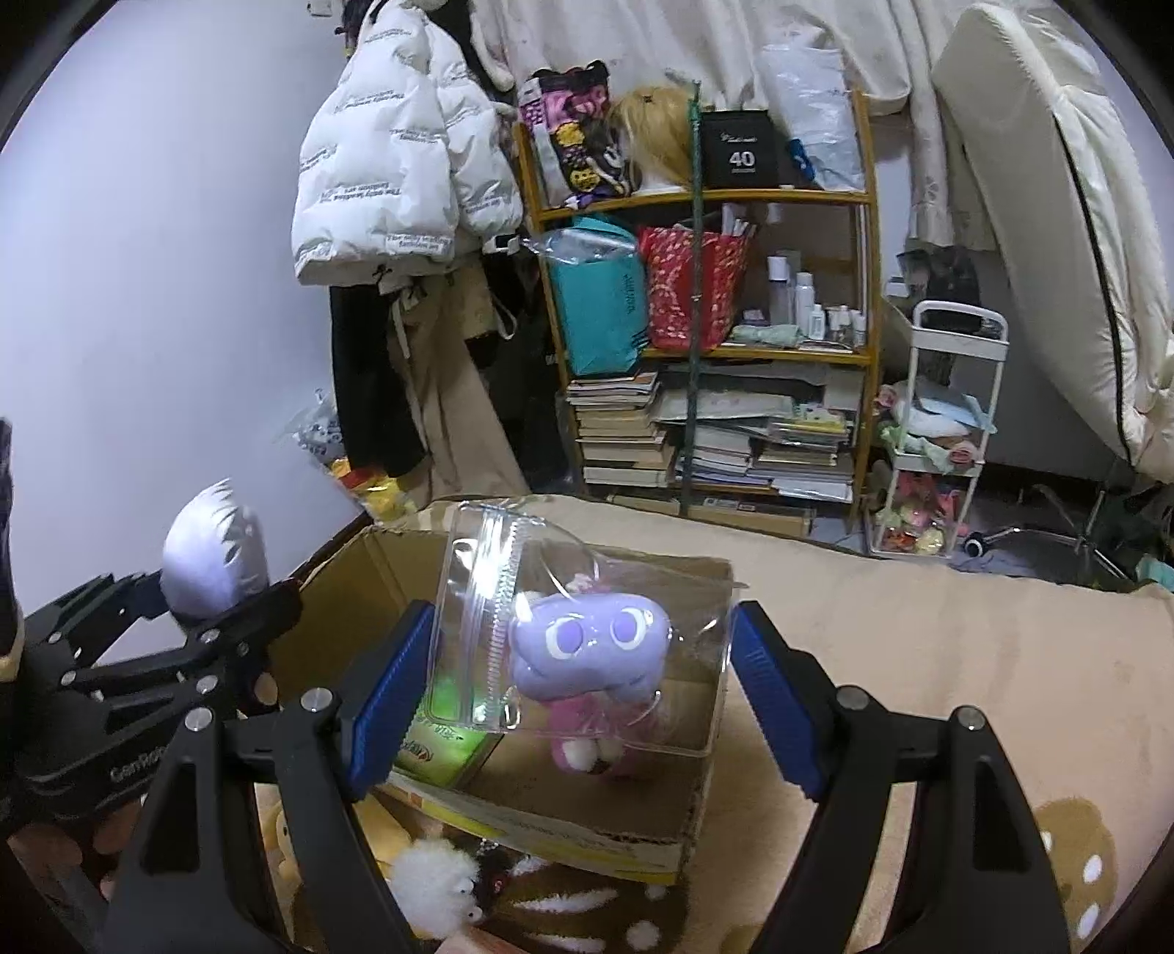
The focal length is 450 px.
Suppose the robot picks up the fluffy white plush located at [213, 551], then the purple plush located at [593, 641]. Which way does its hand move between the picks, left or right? Right
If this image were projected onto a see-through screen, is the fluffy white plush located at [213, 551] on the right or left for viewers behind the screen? Right
